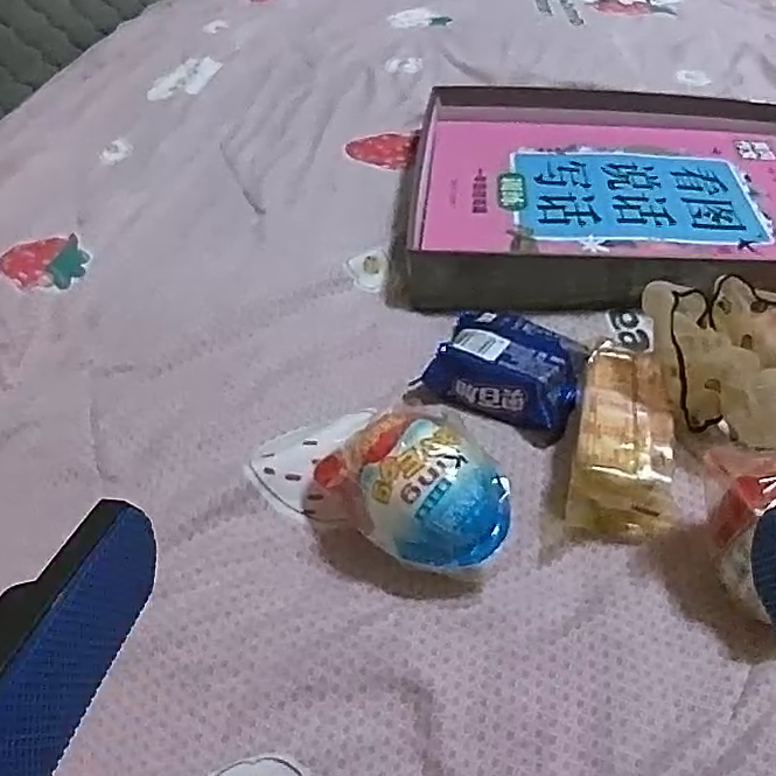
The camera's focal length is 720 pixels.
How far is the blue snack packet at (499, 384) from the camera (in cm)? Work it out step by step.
True size ~ 3.9 cm
Edges: (491, 416), (513, 335)
Size in pixels = sqrt((513 - 491)**2 + (416 - 335)**2) = 84 px
Depth = focal length * true size / size in pixels = 720 * 3.9 / 84 = 33.4 cm
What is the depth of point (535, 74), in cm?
61.8
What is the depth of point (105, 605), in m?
0.088
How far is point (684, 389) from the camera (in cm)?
28.4
